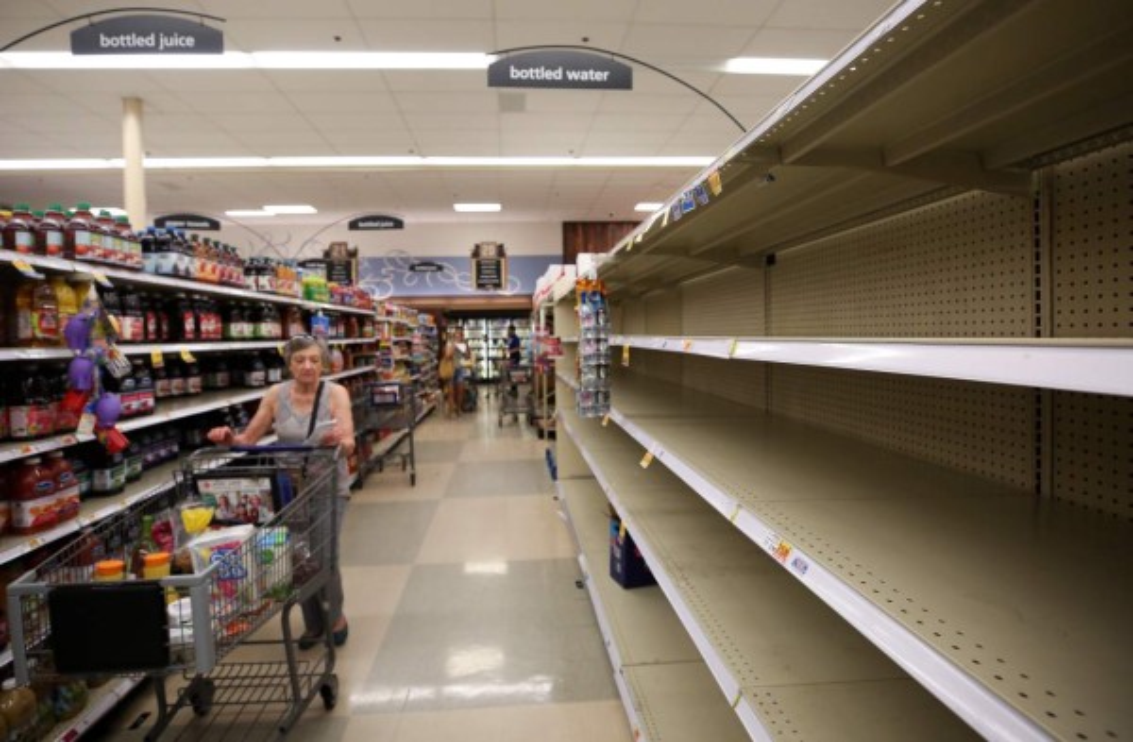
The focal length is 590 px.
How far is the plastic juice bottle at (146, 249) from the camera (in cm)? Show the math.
Edge pixels: (147, 226), (147, 272)
Actual size: about 24.2 cm
Apparent size = 272 - 226 = 46 px
Distance from the camera = focal length * actual size / apparent size = 590 * 24.2 / 46 = 310.4 cm
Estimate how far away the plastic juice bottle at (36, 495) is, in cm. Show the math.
Edge pixels: (33, 458), (33, 532)
Actual size: about 26.8 cm
Apparent size = 532 - 458 = 74 px
Distance from the camera = focal length * actual size / apparent size = 590 * 26.8 / 74 = 213.7 cm
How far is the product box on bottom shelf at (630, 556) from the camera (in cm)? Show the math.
Edge pixels: (612, 516), (652, 585)
Actual size: about 37.6 cm
Apparent size = sqrt((652 - 612)^2 + (585 - 516)^2) = 80 px
Distance from the camera = focal length * actual size / apparent size = 590 * 37.6 / 80 = 277.3 cm
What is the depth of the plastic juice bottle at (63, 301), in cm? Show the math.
Edge pixels: (56, 277), (62, 328)
Actual size: about 20.4 cm
Apparent size = sqrt((62 - 56)^2 + (328 - 277)^2) = 51 px
Distance from the camera = focal length * actual size / apparent size = 590 * 20.4 / 51 = 236.0 cm
